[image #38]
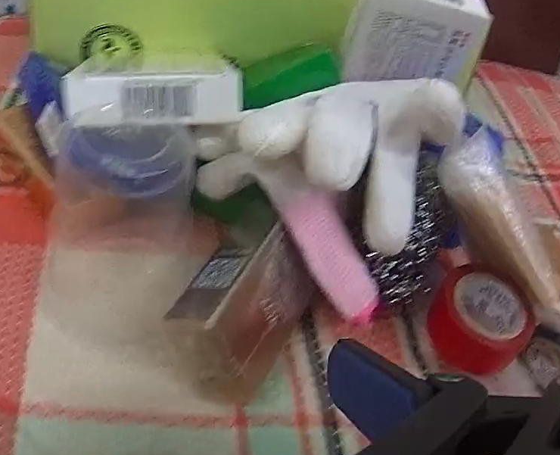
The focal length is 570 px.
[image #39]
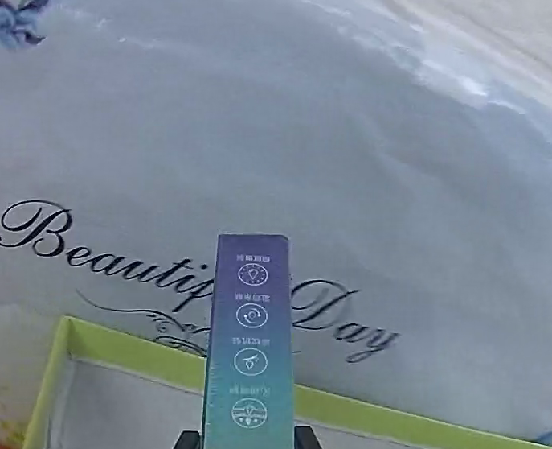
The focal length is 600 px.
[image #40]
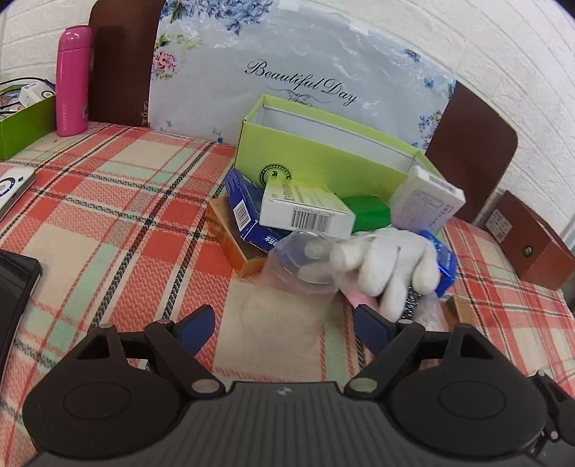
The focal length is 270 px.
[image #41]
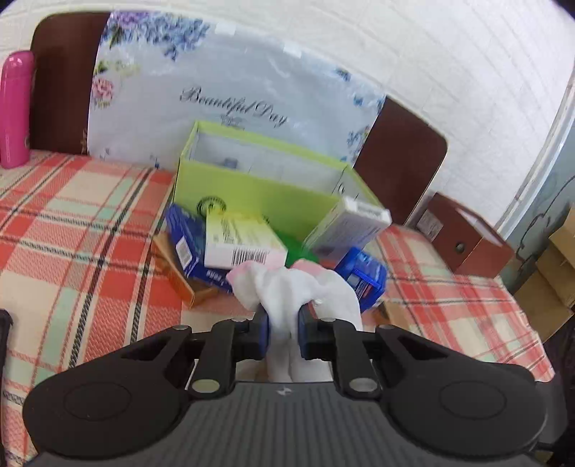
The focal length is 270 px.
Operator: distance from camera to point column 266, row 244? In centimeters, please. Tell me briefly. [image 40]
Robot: 20.0 centimetres, roughly.
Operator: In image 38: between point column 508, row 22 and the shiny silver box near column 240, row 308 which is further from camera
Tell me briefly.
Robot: point column 508, row 22
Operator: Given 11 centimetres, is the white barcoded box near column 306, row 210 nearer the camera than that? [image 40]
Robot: no
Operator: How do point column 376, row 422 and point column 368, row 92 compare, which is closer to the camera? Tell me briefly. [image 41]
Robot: Looks like point column 376, row 422.
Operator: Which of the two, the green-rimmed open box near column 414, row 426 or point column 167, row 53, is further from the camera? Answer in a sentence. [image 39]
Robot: It would be the green-rimmed open box near column 414, row 426.
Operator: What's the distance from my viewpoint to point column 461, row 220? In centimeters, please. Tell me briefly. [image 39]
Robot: 23.1 centimetres from the camera.
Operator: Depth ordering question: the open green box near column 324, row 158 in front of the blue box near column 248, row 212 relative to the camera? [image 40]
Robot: no
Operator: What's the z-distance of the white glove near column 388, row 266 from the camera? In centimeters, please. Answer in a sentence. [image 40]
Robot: The camera is 18.3 centimetres from the white glove near column 388, row 266.
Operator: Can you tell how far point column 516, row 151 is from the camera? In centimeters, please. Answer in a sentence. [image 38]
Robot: The depth is 39.3 centimetres.
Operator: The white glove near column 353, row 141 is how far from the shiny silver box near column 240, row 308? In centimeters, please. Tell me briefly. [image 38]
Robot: approx 7.2 centimetres
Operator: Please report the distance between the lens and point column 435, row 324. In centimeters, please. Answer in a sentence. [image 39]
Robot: Its depth is about 25.5 centimetres.
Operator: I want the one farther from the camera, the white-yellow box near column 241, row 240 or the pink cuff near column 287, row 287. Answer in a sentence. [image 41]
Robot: My answer is the white-yellow box.
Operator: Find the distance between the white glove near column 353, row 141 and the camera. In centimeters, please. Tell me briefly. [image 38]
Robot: Estimated at 20.2 centimetres.
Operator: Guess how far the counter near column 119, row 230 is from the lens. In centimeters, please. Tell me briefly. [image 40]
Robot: Roughly 21.7 centimetres from the viewpoint.
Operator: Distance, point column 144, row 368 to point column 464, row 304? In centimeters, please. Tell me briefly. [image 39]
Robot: About 14.3 centimetres, straight-line.
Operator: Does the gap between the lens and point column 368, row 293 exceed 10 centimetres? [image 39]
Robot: yes
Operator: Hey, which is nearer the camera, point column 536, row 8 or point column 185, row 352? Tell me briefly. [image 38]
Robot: Point column 185, row 352, it seems.
